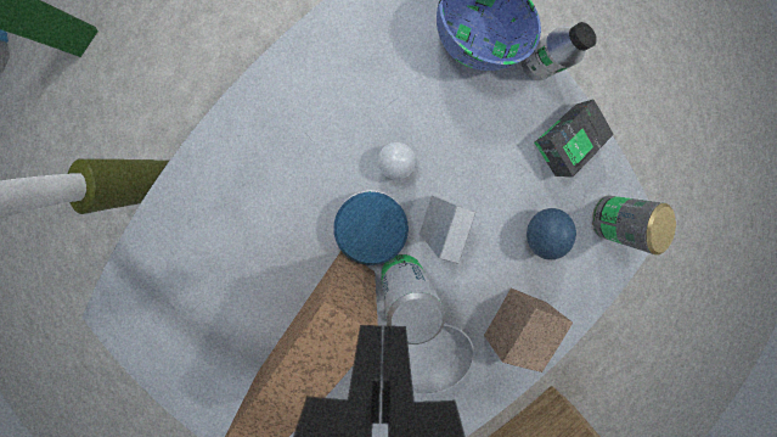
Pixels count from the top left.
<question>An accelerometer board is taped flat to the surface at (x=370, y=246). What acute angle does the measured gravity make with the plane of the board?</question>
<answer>90°</answer>
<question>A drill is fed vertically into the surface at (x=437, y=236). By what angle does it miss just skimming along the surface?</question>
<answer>0°</answer>
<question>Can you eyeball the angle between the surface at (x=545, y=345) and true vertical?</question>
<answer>90°</answer>
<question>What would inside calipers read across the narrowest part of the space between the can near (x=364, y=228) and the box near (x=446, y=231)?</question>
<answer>0.7 inches</answer>
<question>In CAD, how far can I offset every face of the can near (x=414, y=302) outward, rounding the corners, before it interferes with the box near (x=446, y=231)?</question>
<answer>1.2 inches</answer>
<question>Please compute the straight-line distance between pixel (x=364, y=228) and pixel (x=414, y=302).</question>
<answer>4.6 inches</answer>
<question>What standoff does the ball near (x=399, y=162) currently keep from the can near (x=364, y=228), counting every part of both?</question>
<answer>0.7 inches</answer>
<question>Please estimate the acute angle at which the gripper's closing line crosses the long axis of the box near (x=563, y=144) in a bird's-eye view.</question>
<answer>40°</answer>
